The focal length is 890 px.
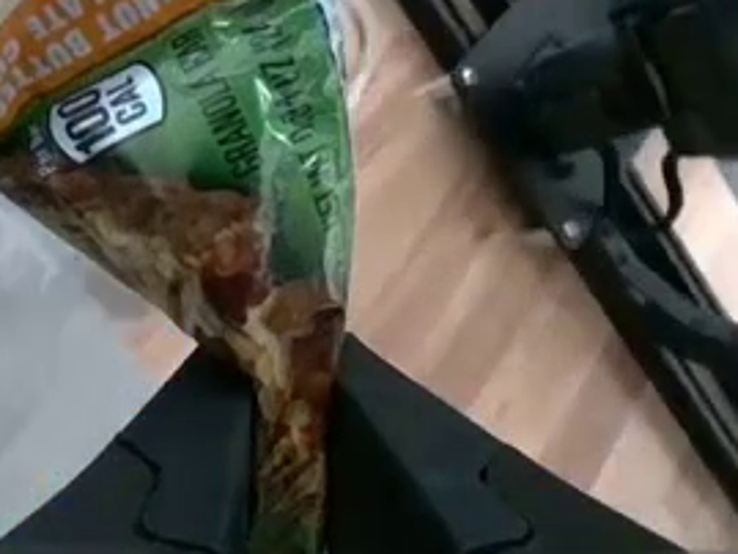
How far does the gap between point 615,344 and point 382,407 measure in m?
0.513

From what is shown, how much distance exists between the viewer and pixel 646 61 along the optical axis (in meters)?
0.457

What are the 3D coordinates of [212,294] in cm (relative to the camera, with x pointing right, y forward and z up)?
(-1.7, 9.2, -0.2)

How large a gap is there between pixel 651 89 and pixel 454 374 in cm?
17.2

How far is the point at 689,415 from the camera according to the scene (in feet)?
1.952

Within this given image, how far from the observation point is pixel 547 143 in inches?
20.04

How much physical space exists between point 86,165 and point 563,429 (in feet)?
1.521

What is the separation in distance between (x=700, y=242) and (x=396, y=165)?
0.269m

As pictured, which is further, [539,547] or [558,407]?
[558,407]

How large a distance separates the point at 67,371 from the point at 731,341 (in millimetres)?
385

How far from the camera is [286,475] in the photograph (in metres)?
0.096

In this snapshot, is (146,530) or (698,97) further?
(698,97)

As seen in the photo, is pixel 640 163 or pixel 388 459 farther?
pixel 640 163

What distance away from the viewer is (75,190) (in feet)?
0.312

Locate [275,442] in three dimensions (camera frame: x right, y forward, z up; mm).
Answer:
(-10, 94, -17)

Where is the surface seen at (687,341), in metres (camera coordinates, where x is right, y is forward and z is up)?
(0.181, 0.558, -0.036)

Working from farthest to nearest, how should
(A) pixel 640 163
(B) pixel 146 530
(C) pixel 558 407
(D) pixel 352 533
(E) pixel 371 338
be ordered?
(A) pixel 640 163 > (C) pixel 558 407 > (E) pixel 371 338 > (D) pixel 352 533 > (B) pixel 146 530

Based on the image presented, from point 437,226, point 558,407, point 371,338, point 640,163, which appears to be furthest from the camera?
point 640,163

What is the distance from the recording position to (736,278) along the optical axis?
2.177 ft

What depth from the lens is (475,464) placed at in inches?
2.93

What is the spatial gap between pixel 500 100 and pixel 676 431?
0.246 meters

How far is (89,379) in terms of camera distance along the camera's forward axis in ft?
1.104

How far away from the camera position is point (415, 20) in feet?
1.626
